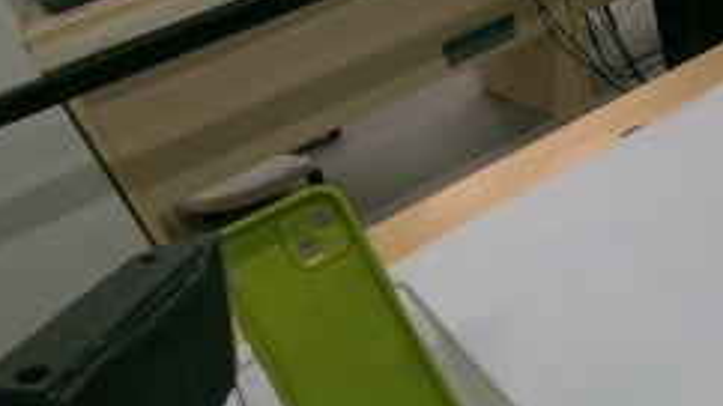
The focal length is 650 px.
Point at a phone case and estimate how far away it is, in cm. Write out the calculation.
Pixel: (330, 329)
Edges: (270, 381), (404, 310)
Span in pixels = sqrt((404 - 270)^2 + (381 - 310)^2) = 152 px
True span: about 7.5 cm
Depth = focal length * true span / span in pixels = 650 * 7.5 / 152 = 32.1 cm
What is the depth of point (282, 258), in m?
0.332
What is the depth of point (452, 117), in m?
2.150
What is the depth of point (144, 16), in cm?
120.4
